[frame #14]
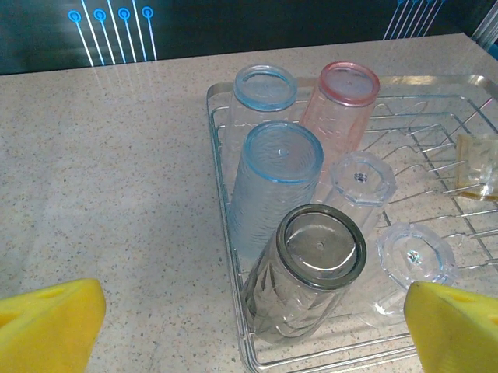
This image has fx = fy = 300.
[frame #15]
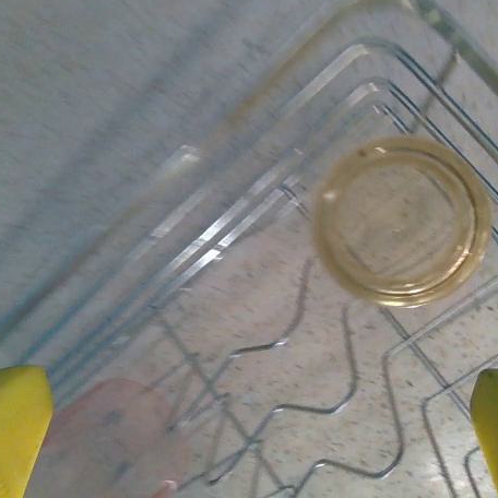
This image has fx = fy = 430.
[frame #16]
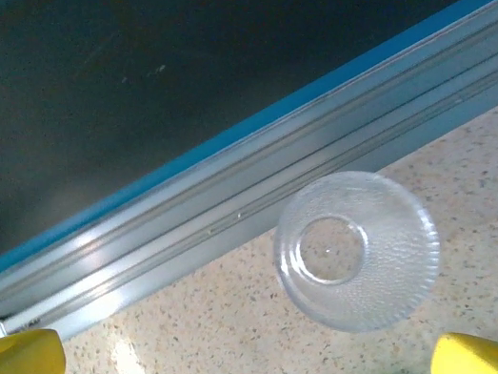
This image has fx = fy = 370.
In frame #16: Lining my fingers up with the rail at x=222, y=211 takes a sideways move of 0.7in to the left.
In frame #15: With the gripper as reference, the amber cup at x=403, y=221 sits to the right.
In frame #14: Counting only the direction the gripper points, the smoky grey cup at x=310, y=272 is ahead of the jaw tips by 2.9in.
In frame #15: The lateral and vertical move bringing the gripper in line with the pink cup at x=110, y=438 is 4.2in to the left and 7.9in down.
